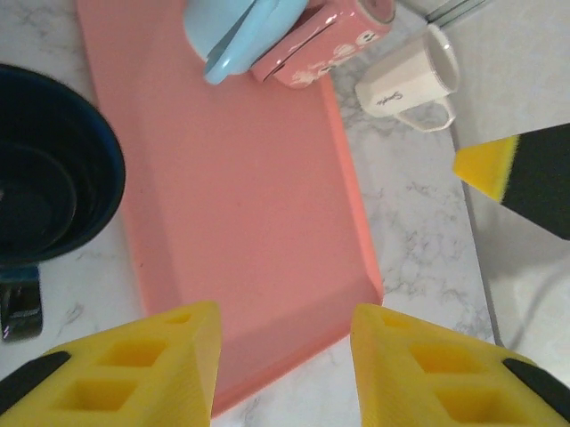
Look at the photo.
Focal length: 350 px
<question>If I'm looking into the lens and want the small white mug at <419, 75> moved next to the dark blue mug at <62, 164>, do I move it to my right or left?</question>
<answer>right</answer>
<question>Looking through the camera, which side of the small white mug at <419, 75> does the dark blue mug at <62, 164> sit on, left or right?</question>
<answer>left</answer>
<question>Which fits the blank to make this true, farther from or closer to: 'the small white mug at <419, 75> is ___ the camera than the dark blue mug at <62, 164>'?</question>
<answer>farther from</answer>
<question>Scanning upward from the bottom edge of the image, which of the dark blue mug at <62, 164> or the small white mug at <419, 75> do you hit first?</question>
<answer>the dark blue mug</answer>
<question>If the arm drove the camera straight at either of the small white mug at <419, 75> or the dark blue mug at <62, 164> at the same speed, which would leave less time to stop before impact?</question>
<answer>the dark blue mug</answer>
